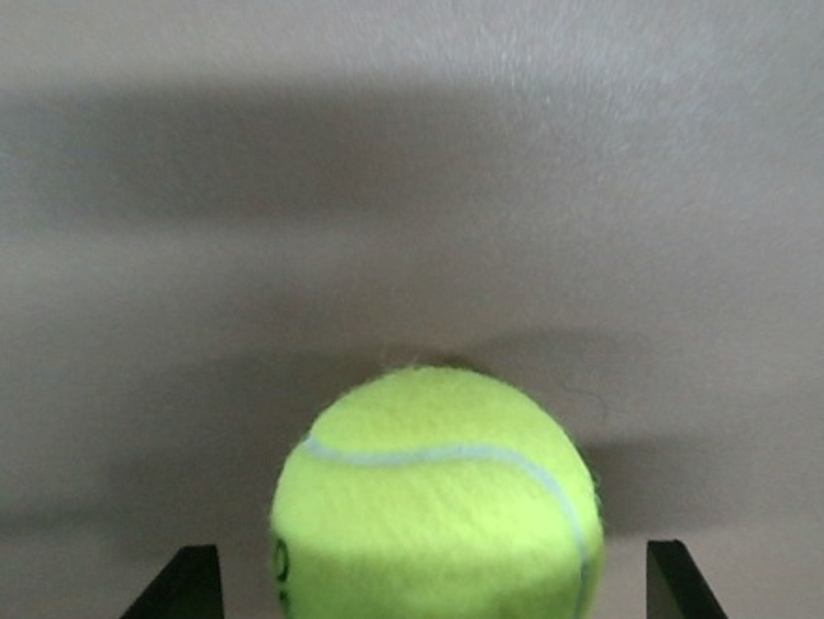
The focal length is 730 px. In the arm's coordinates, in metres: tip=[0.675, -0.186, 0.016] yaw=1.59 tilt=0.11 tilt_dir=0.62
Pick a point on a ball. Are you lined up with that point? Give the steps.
Ball: pixel (438, 530)
Going straight down, the gripper lands at: (435, 558)
Offset right in the image ≈ 0.001 m
Offset up in the image ≈ 0.028 m
Image right, in the arm's axes = (cos(yaw), sin(yaw)) = (cos(1.59), sin(1.59)) = (-0.019, 1.000)
Image up, in the arm's axes = (-sin(yaw), cos(yaw)) = (-1.000, -0.019)
Move = offset right × image right + offset up × image up = 0.001 × (-0.019, 1.000) + 0.028 × (-1.000, -0.019) = (-0.028, 0.000) m
Goal = tip + move = (0.675, -0.186) + (-0.028, 0.000) = (0.647, -0.186) m
Distance to move = √((-0.028)² + 0.000²) = 0.028 m
Lined up (within 0.02 m)? 0.028 ≥ 0.02, so no
